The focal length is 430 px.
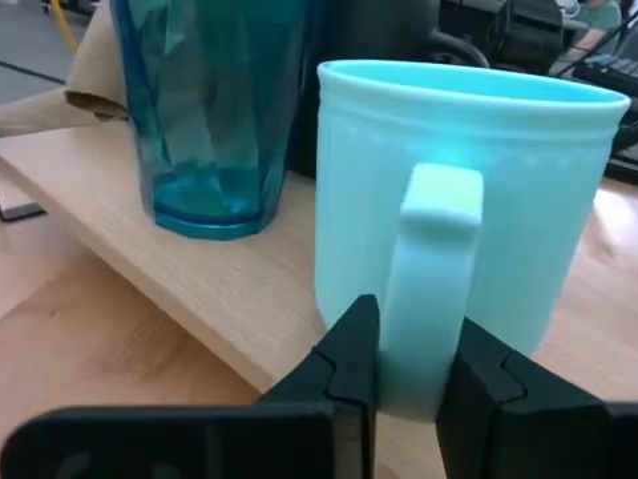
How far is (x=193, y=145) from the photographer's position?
17.6 cm

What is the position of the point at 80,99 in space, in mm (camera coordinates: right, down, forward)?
(-147, -87, 282)

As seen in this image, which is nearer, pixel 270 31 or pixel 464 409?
pixel 464 409

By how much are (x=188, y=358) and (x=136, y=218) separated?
0.066 meters

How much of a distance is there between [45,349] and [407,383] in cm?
16.9

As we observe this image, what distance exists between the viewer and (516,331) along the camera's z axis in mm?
119

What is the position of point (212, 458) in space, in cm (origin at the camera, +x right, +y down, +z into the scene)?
(-0.9, 1.9, 3.7)

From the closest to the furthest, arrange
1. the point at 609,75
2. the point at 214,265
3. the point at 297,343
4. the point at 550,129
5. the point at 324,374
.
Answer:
the point at 324,374 < the point at 550,129 < the point at 297,343 < the point at 214,265 < the point at 609,75

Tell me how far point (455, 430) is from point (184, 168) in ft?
0.481

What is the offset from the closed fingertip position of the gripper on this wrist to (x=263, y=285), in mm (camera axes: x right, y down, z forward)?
(-43, -2, 68)

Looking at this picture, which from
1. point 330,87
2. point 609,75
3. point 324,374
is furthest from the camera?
point 609,75

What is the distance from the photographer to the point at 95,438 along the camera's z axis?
0.123 ft

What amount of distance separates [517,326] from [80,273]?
0.686ft

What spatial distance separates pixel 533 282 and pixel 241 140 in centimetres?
12.3

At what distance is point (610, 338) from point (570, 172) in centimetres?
13.5

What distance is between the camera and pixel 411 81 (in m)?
0.157

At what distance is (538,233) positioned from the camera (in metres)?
0.101

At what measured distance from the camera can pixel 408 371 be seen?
0.263 ft

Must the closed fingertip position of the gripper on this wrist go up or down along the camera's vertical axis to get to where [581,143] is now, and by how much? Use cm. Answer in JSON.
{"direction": "up", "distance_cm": 4.2}

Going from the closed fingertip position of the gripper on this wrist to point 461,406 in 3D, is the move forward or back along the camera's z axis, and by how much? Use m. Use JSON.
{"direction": "back", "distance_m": 0.037}

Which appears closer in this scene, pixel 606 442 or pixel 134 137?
pixel 606 442

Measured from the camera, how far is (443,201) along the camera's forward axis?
2.99 inches

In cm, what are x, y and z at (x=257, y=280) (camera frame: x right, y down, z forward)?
(-2.5, 1.7, 17.8)

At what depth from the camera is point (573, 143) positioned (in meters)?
0.090

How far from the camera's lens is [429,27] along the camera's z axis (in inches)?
8.52

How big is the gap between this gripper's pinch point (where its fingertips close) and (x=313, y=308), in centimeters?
6.6

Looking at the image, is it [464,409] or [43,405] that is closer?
[464,409]
